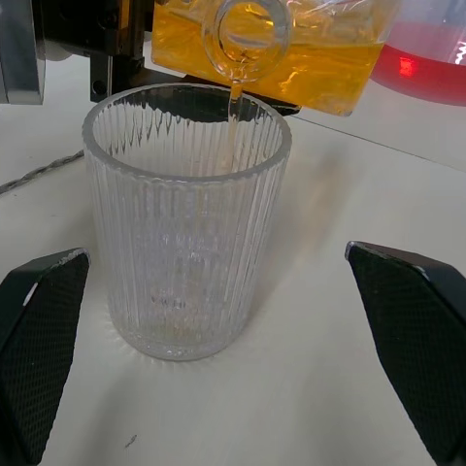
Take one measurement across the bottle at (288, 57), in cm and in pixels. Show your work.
Actual size ≈ 8.4 cm
Edges: (152, 57), (377, 57)
Size in pixels = 377 − 152 = 225 px
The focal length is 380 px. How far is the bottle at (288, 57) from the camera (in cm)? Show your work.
Distance from the camera = focal length × actual size / size in pixels = 380 × 8.4 / 225 = 14.2 cm
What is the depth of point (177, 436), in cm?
14.1
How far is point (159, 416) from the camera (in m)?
0.146
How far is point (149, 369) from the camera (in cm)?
16.1
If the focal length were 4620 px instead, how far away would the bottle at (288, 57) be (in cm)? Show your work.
Distance from the camera = focal length × actual size / size in pixels = 4620 × 8.4 / 225 = 172.5 cm
